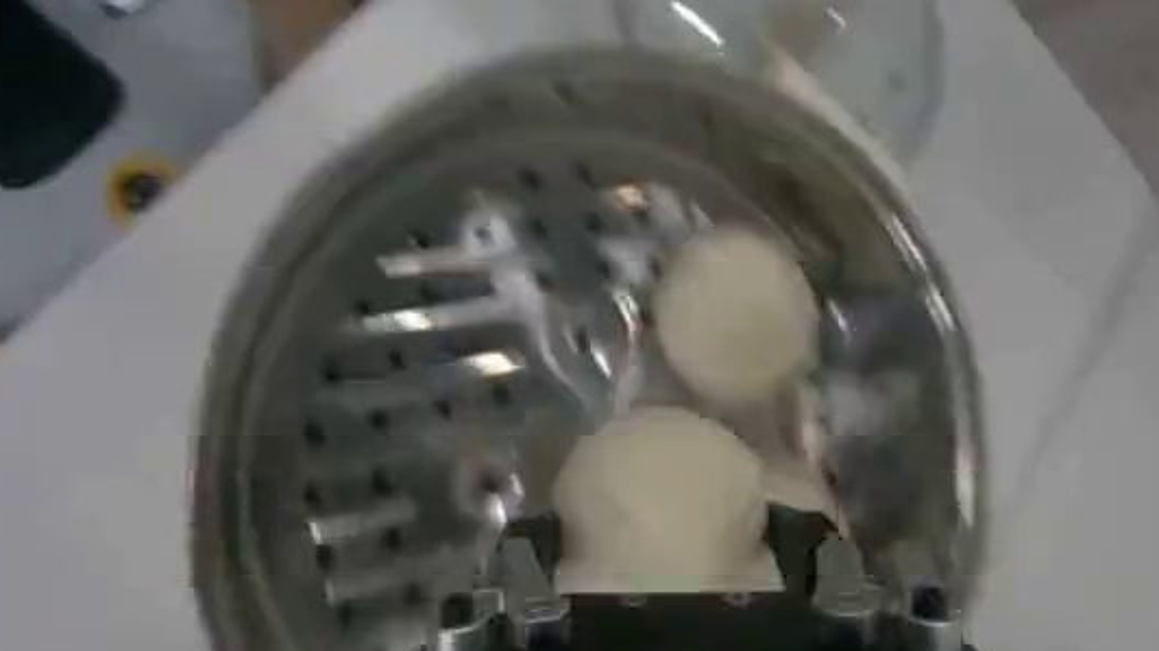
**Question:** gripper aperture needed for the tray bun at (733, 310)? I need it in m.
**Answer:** 0.068m.

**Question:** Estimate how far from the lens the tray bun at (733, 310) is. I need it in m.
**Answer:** 0.296m.

